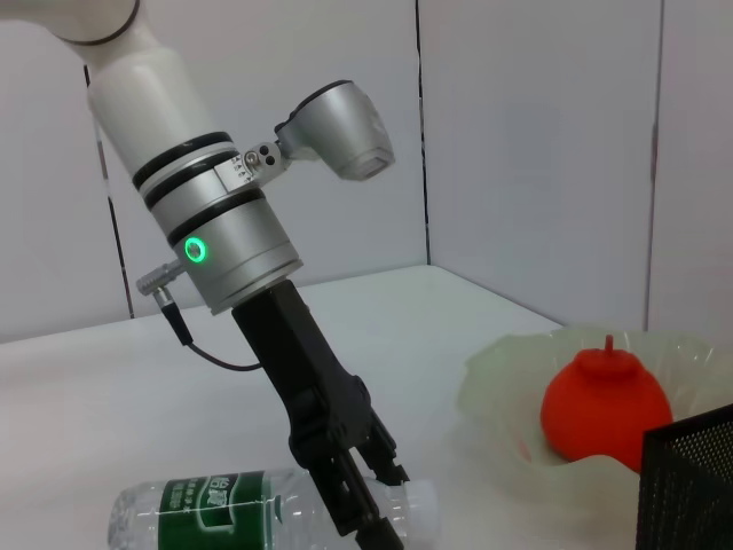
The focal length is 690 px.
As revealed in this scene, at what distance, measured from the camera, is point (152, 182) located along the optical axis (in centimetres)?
33.2

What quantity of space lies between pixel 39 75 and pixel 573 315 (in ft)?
2.038

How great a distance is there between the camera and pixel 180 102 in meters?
0.336

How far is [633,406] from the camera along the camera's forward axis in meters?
0.457

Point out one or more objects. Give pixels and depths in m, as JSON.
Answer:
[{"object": "bottle", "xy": [229, 516], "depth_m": 0.365}, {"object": "orange", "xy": [606, 406], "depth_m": 0.460}]

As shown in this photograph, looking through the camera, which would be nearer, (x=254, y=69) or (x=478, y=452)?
(x=478, y=452)

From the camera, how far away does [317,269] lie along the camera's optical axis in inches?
36.67

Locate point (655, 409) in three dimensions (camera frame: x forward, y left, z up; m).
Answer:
(0.459, -0.185, -0.087)

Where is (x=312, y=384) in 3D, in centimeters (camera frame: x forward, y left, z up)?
(33.2, 3.0, -5.2)

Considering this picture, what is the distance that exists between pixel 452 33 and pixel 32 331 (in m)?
0.605

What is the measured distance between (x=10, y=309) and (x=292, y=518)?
0.582 m

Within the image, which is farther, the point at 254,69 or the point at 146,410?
the point at 254,69

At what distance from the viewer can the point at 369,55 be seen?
878 millimetres

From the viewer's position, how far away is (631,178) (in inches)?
23.78

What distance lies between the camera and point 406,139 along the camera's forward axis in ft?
3.037

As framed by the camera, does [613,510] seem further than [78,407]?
No

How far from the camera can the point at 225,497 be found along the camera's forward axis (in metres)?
0.372

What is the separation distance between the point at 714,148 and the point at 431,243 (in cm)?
48.6
